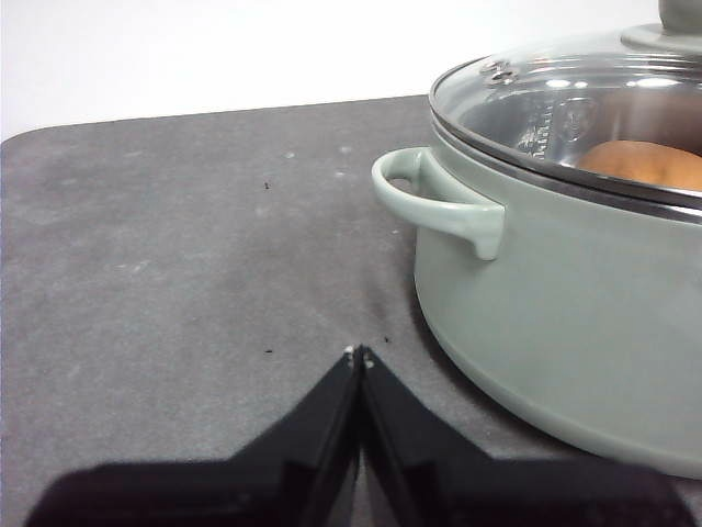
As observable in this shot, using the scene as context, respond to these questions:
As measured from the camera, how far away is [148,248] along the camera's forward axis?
1.376ft

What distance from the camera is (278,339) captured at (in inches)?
12.54

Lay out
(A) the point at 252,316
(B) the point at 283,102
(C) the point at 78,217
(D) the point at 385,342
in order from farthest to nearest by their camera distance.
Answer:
(B) the point at 283,102, (C) the point at 78,217, (A) the point at 252,316, (D) the point at 385,342

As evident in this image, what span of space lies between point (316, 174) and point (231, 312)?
0.769 feet

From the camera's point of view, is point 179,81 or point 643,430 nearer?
point 643,430

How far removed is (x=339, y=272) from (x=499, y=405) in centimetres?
15.9

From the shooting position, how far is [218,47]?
0.693 m

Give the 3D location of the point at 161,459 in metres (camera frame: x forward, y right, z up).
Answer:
(0.250, -0.099, -0.098)

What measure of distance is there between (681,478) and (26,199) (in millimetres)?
581

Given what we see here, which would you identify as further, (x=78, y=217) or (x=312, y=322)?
(x=78, y=217)

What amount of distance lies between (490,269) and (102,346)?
251 millimetres

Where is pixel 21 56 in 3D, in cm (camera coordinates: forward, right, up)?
(66.3, -45.0, 27.7)

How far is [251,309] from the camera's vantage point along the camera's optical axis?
34.6 cm

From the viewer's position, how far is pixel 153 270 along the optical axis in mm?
391

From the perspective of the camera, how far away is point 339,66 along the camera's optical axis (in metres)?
0.733

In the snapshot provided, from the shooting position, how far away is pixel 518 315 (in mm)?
210

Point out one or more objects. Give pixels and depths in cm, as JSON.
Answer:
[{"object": "oval orange-brown potato", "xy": [646, 165], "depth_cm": 27.1}]

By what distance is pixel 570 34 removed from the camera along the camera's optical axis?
762 millimetres
